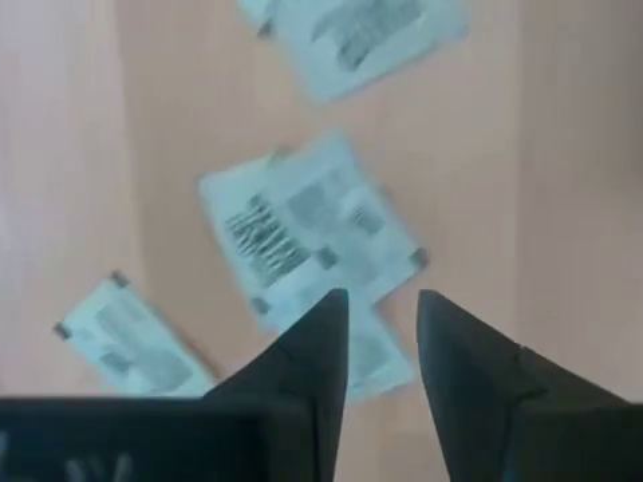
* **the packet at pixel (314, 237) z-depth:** 6.5 inches
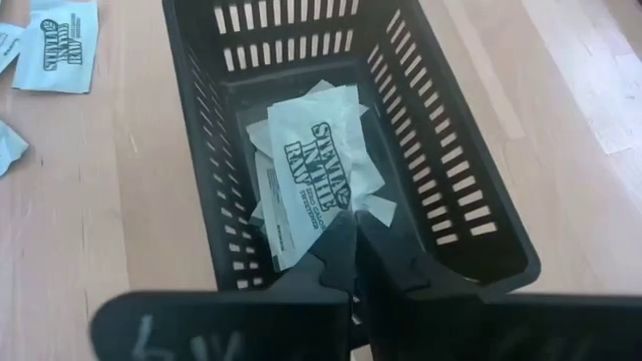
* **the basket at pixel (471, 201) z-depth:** 5.5 inches
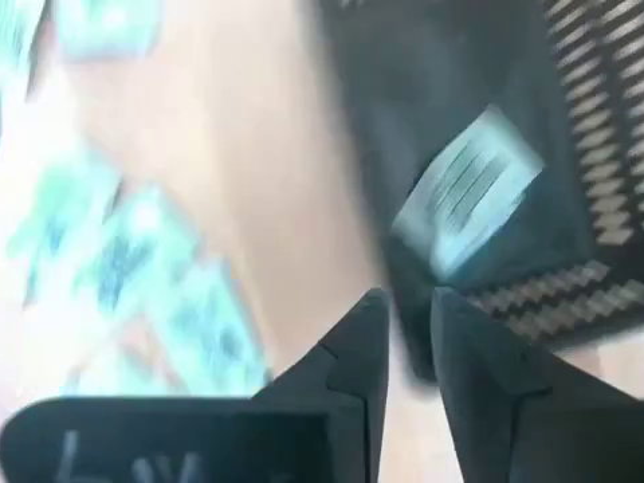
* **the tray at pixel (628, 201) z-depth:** 6.3 inches
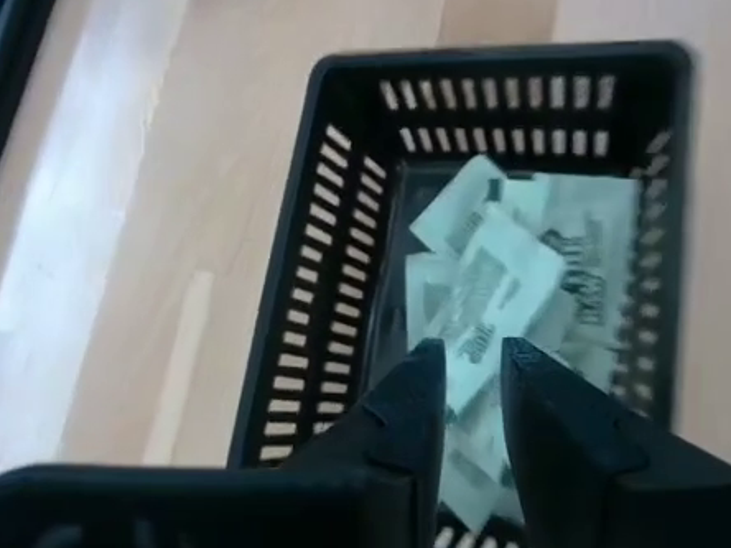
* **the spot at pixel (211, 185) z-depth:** 9.9 inches
